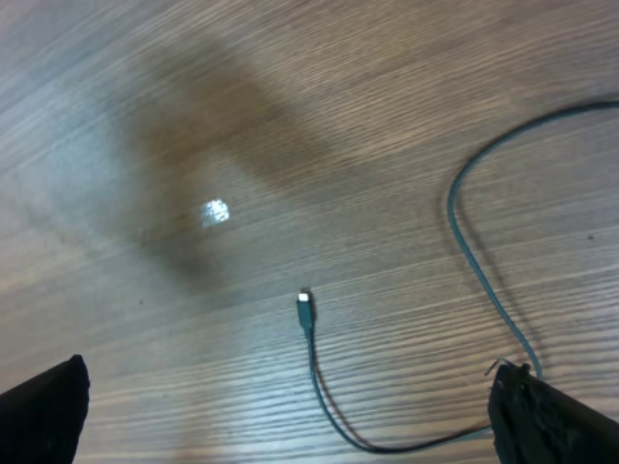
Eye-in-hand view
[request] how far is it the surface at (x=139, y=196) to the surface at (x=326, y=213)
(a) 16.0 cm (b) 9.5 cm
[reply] (a) 16.0 cm
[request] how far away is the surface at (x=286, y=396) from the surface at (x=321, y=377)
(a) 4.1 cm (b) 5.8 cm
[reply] (a) 4.1 cm
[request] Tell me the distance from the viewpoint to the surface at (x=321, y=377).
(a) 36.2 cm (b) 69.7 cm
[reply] (a) 36.2 cm
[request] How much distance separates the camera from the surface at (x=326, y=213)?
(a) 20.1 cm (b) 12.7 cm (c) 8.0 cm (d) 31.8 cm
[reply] (d) 31.8 cm
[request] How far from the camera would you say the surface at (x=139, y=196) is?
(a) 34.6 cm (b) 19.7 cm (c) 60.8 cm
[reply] (a) 34.6 cm
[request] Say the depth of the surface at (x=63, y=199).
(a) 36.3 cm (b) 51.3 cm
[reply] (a) 36.3 cm
